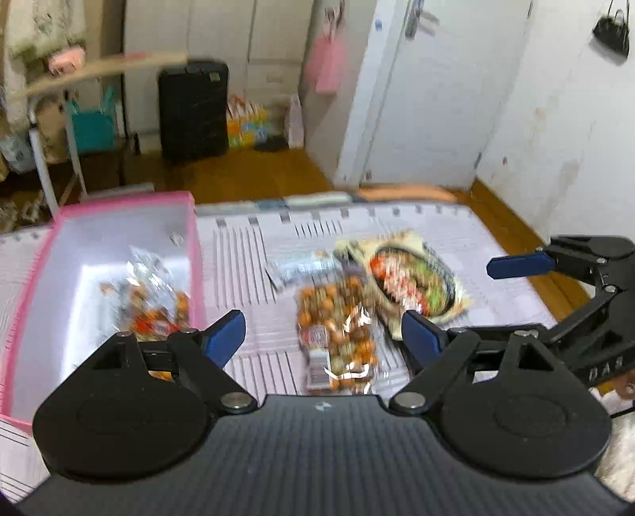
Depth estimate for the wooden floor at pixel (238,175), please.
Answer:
140.1 centimetres
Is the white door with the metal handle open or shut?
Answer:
Shut
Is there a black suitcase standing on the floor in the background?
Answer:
Yes, a black suitcase is standing on the floor at the back of the room.
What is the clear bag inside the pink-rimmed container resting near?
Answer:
It is inside the container, next to the clear bag of round snacks on the table.
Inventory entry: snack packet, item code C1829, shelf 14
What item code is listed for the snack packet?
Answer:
C1829
